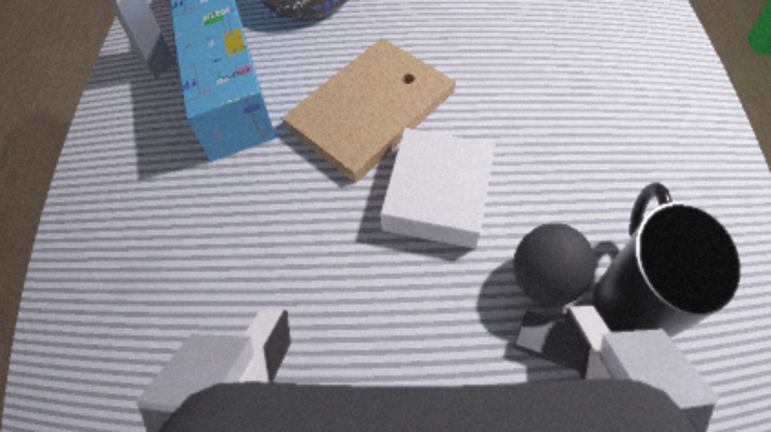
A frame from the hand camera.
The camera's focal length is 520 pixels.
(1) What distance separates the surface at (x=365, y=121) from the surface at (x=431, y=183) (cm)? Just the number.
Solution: 8.4
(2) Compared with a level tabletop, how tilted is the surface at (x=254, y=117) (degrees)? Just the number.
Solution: 90
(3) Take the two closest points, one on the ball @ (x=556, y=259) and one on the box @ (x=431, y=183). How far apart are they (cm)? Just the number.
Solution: 2.7
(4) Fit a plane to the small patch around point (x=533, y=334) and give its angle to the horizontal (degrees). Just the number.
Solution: 1
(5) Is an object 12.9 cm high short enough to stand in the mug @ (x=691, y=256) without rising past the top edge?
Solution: No
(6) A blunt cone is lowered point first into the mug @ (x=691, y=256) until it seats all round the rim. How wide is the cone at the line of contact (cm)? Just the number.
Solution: 7.1
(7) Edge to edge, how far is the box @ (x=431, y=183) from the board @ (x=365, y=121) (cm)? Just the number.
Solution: 0.6
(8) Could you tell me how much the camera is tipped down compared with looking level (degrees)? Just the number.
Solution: 62
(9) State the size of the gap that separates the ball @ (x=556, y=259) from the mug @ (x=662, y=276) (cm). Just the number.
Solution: 0.9
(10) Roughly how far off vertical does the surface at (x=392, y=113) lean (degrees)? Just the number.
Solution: 90
